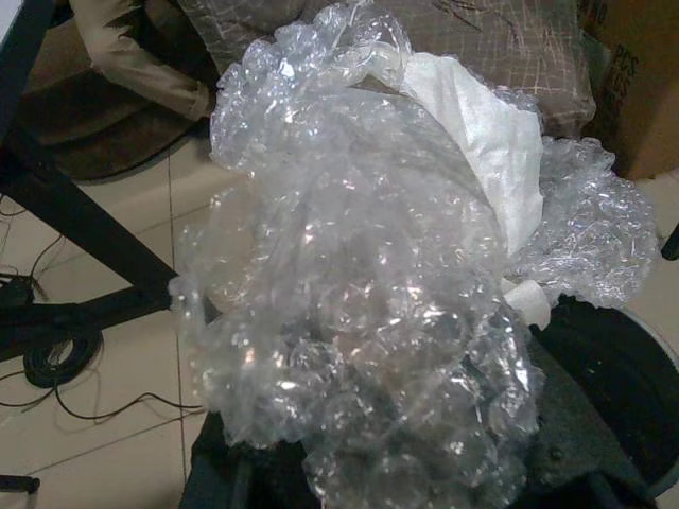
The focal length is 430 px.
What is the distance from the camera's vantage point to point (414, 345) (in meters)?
0.06

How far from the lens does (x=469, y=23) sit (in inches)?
23.81

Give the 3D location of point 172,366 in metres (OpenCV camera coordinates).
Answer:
(-0.358, 0.233, 0.888)

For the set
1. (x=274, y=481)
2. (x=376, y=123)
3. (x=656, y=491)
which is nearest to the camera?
(x=274, y=481)

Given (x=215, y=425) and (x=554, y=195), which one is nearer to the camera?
(x=215, y=425)

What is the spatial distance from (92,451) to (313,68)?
38.62 inches

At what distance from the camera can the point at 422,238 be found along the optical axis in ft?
0.23

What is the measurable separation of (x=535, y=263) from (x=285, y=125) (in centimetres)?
6.3

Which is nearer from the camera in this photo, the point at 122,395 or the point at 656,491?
the point at 656,491

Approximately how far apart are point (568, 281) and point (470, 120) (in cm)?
4.4

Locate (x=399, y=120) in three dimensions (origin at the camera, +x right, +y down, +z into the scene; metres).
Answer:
(0.010, -0.026, 0.085)

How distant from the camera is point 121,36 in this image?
0.89 m

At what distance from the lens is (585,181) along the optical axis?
114mm

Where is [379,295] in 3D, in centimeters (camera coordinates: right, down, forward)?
(0.5, 0.6, 6.5)

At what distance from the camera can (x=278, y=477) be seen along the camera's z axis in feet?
0.21

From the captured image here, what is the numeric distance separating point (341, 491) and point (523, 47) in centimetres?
62.1

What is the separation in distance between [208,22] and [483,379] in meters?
0.58

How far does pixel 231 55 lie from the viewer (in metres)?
0.55

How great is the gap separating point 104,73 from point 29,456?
794mm

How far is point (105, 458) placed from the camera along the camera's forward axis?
0.82m

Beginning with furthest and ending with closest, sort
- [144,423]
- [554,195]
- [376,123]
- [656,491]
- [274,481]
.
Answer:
[144,423]
[656,491]
[554,195]
[376,123]
[274,481]

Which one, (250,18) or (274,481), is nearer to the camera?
(274,481)

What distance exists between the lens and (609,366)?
1.790 ft
